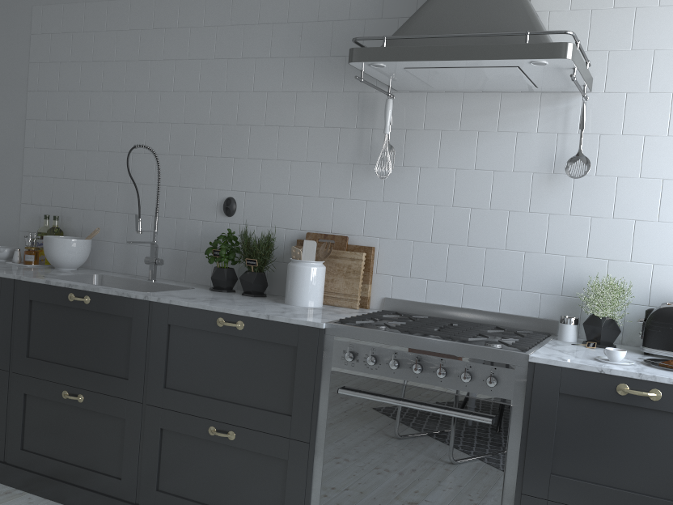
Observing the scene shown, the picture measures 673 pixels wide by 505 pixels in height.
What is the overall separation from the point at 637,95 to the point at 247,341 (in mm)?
1840

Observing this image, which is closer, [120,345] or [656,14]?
[656,14]

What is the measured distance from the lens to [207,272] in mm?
3740

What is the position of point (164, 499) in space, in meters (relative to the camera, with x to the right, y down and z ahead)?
(-0.74, 1.07, 3.09)

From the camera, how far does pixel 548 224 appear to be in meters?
2.99

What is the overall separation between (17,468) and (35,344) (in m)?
0.62

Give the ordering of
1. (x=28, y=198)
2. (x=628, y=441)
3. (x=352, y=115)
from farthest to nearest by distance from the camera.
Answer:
(x=28, y=198), (x=352, y=115), (x=628, y=441)

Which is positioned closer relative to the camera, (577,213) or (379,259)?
(577,213)

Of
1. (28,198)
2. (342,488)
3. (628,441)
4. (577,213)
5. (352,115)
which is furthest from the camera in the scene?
(28,198)

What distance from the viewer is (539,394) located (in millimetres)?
2403

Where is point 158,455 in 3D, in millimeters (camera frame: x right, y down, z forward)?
(-775, 881, 3108)

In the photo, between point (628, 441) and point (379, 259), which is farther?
point (379, 259)

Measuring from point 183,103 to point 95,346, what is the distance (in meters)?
1.35

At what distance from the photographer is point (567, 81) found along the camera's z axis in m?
2.76

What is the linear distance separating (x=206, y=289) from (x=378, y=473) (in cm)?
137

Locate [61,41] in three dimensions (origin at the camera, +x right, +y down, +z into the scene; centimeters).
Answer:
(-159, -122, 418)

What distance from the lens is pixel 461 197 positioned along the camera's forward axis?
3.15m

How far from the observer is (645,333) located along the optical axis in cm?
264

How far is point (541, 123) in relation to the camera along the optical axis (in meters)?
3.00

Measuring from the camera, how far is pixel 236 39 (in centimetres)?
365

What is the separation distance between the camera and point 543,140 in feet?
9.82

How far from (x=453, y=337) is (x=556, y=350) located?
37 cm

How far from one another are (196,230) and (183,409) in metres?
1.07
